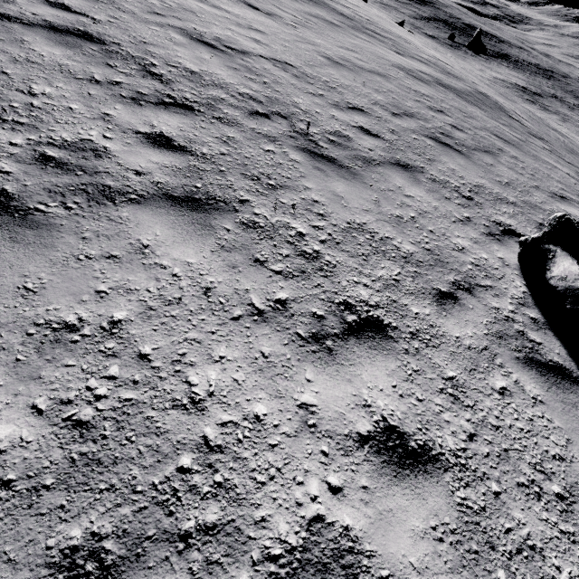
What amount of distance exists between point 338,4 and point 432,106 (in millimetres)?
14089

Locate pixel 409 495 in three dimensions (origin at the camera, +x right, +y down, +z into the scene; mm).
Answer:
(816, 1402, 1972)

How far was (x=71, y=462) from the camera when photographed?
5.13 feet

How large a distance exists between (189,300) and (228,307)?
1.05 feet

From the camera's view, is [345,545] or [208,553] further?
[345,545]

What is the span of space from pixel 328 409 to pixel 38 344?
2010mm

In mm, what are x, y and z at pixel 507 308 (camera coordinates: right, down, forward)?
(2798, 237, 3707)

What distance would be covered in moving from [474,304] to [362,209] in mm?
1892

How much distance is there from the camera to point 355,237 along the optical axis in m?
3.67

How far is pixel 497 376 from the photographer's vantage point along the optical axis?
2912 millimetres

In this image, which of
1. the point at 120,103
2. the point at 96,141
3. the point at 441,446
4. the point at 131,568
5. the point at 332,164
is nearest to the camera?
the point at 131,568

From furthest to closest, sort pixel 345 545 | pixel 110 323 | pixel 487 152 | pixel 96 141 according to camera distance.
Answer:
pixel 487 152 → pixel 96 141 → pixel 110 323 → pixel 345 545

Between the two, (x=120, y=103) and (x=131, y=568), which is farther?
(x=120, y=103)

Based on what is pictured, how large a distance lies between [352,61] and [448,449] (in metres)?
10.8

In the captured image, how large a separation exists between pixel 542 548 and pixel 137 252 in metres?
3.77

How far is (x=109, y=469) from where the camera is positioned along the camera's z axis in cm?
159

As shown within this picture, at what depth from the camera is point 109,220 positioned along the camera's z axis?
8.61ft

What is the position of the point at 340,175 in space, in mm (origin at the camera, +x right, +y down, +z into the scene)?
(796, -1782, 4508)

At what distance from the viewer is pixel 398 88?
8797mm

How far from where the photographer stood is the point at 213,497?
1.65 m

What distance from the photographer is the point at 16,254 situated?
7.10 ft

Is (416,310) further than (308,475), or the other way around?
(416,310)

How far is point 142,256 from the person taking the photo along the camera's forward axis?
8.21 feet
